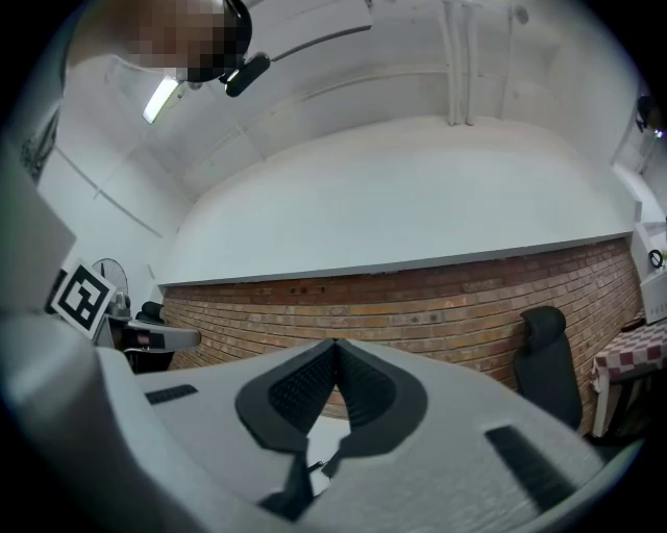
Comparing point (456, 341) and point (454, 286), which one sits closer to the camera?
point (456, 341)

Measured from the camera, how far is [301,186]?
1.118m

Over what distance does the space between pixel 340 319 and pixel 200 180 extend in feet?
10.215

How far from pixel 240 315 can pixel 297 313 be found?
1.517 ft

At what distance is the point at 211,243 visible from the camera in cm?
125.7

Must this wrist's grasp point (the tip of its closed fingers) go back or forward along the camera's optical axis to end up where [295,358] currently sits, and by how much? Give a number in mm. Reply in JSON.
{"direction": "back", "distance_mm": 26}

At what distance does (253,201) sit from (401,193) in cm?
122.9

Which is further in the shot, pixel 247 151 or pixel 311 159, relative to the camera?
pixel 247 151

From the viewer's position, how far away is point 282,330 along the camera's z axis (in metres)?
0.803

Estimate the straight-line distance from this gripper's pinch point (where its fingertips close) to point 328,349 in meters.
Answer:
0.011

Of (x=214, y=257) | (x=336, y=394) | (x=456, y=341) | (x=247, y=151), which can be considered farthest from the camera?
(x=247, y=151)

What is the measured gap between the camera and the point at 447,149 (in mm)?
842

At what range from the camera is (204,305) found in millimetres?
1123

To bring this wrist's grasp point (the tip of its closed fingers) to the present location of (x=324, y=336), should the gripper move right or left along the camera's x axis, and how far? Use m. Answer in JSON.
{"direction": "left", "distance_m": 0.047}

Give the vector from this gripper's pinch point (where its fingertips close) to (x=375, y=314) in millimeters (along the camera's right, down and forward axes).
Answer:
(192, 189, 589)

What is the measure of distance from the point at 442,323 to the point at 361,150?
4.351 ft

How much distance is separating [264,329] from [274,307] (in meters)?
0.146

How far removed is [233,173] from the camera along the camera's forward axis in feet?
6.332

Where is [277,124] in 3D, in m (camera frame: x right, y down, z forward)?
(-0.665, -1.594, 1.393)

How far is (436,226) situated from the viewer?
63.9cm

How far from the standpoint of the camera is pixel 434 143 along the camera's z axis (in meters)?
0.912

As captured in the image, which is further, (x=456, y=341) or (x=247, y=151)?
(x=247, y=151)

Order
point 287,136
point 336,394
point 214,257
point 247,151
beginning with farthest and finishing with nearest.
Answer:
point 247,151
point 287,136
point 214,257
point 336,394

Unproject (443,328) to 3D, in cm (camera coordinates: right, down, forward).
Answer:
(46.3, 28.3, 57.0)

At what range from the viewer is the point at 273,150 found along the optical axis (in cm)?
167.0

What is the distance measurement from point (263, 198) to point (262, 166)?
2.703 feet

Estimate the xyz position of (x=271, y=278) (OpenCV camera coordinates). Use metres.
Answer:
(-0.374, 0.091, 0.873)
